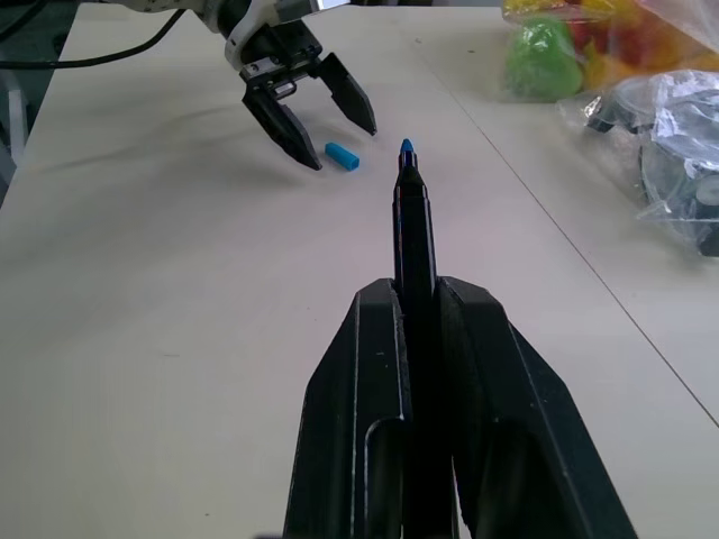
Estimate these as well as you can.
From the viewpoint of this photo, the spot at pixel (335, 372) is 66 millimetres away.
Of the spot at pixel (565, 393) and the spot at pixel (219, 317), the more distant from the viewpoint is the spot at pixel (219, 317).
The real-world distance between the spot at pixel (219, 317) and the cap seen at (343, 156) is approximately 176 millimetres.
The camera's distance to the spot at pixel (270, 73) is greater than its distance to the marker seen at (411, 225) by 229 millimetres.
The spot at pixel (580, 444) sits 57 millimetres from the camera.
From the lens, the cap seen at (343, 156) is about 367 millimetres away.
The scene depth at the spot at pixel (484, 92) is 488 millimetres.
